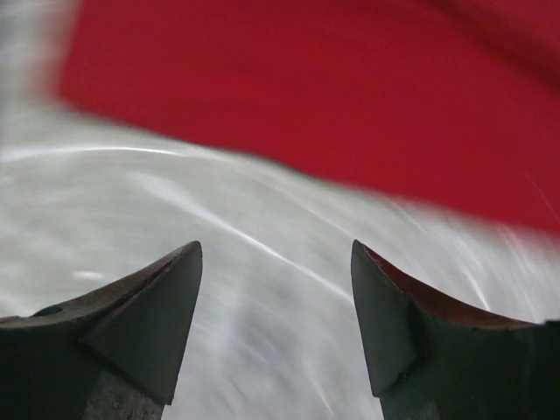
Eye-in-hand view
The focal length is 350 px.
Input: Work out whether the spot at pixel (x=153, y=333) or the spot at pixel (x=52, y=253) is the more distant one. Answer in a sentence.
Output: Checking the spot at pixel (x=153, y=333) against the spot at pixel (x=52, y=253), the farther from the camera turns out to be the spot at pixel (x=52, y=253).
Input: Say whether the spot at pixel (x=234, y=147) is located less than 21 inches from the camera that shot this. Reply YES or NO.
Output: YES
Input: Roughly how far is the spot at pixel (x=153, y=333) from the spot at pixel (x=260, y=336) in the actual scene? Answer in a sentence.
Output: From the spot at pixel (x=153, y=333) to the spot at pixel (x=260, y=336) it is 6.7 inches.
